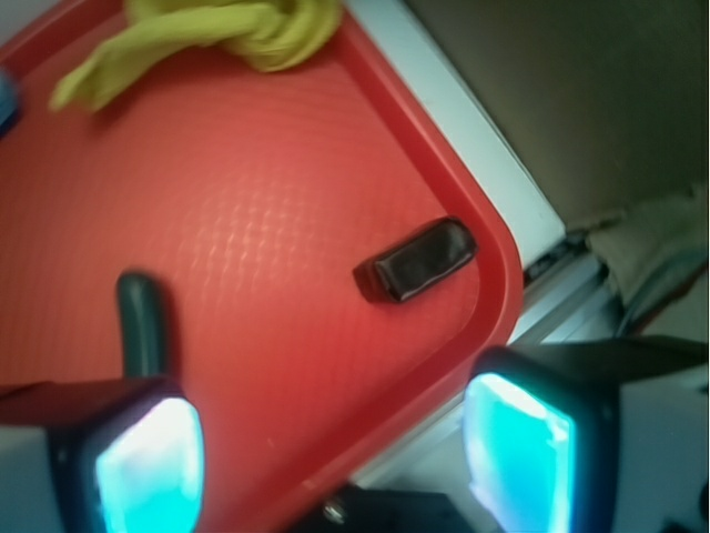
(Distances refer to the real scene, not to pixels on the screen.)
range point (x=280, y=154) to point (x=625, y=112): 16 cm.
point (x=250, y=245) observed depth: 19 cm.
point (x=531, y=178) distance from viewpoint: 21 cm.
